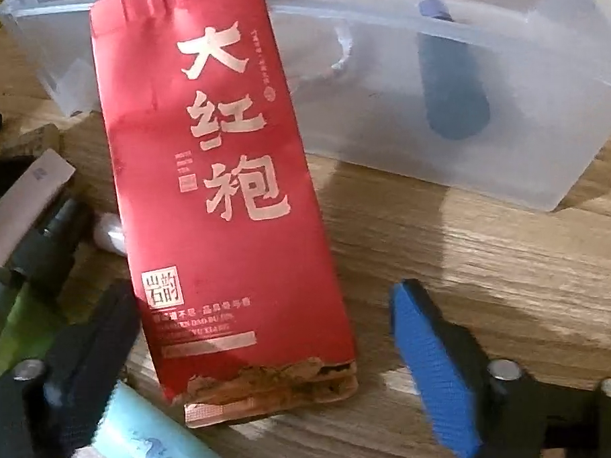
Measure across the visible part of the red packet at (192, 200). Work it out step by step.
Actual size ~ 5.2 cm
Edges: (122, 219), (308, 171)
Size in the image = sqrt((308 - 122)**2 + (219 - 171)**2) = 192 px
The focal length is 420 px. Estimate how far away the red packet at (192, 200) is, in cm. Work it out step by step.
Depth = focal length * actual size / size in the image = 420 * 5.2 / 192 = 11.4 cm
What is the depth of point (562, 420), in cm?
5.4
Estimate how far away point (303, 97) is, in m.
0.144
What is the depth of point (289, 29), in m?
0.118
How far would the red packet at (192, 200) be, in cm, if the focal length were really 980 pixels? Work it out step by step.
Depth = focal length * actual size / size in the image = 980 * 5.2 / 192 = 26.5 cm
